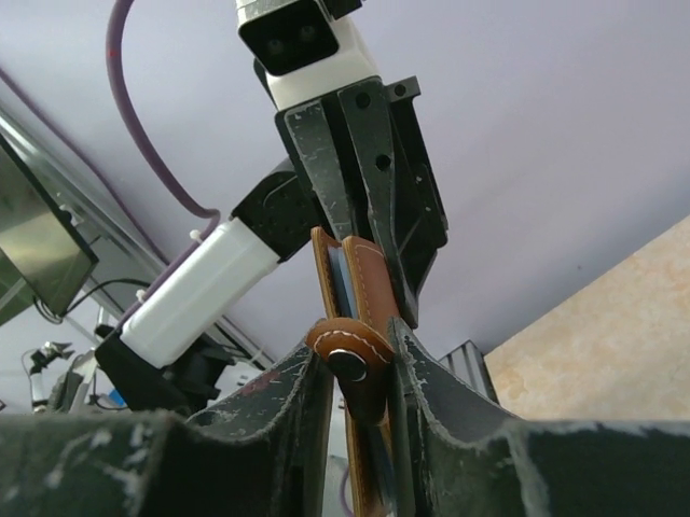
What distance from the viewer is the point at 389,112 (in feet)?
0.760

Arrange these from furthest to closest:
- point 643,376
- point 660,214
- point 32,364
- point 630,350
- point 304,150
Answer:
point 32,364 > point 660,214 > point 630,350 > point 643,376 > point 304,150

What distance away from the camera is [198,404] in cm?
44.4

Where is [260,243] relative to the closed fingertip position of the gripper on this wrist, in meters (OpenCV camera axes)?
(-0.072, -0.033, 0.228)

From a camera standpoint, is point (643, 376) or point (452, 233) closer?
point (643, 376)

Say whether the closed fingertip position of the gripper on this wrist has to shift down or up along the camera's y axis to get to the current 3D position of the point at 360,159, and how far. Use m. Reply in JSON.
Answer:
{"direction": "up", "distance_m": 0.070}

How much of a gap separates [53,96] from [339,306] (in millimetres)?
716

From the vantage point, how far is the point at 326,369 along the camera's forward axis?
0.117 metres

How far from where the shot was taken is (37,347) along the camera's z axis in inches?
131.46

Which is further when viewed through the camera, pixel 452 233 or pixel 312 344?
pixel 452 233

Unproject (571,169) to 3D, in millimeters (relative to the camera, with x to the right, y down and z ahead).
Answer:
(331, -130, 659)

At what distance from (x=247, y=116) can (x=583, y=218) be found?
518 mm

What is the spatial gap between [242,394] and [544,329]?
2.162 ft

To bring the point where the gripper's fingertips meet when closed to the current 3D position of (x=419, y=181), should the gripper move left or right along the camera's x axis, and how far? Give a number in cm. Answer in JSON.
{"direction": "right", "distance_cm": 3.6}

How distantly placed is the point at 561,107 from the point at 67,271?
72.1 cm

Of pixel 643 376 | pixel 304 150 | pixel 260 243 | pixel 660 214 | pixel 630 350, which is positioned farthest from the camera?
pixel 660 214

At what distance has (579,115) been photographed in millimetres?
632

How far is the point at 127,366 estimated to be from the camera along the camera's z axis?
1.380 ft

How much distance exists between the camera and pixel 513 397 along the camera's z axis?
606mm

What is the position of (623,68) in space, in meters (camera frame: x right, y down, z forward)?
(0.377, -0.257, 0.604)

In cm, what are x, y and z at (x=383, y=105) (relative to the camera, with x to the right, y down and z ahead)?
(1.9, -7.5, 22.9)

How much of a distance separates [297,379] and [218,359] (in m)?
0.386

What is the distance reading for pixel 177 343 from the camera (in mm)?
420

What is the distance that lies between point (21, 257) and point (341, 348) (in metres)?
0.816

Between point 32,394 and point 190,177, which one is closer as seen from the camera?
point 190,177

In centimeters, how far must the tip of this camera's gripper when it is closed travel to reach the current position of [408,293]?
6.8

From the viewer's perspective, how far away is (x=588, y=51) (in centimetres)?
60.2
